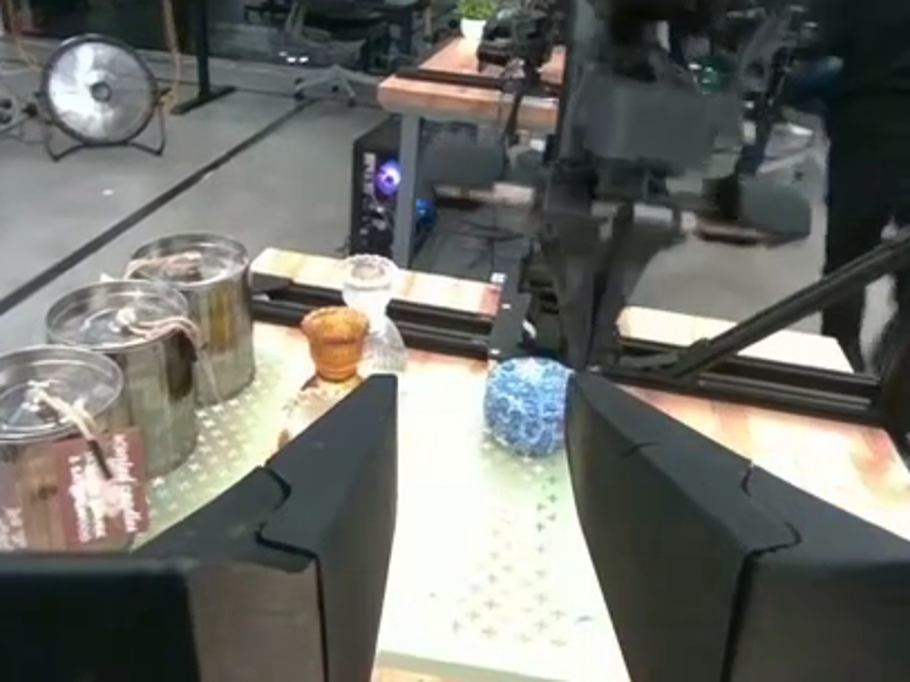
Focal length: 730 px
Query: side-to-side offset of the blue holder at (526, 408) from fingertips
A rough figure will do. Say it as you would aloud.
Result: five centimetres right
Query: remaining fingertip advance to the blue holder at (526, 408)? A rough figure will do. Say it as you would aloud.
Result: thirty centimetres
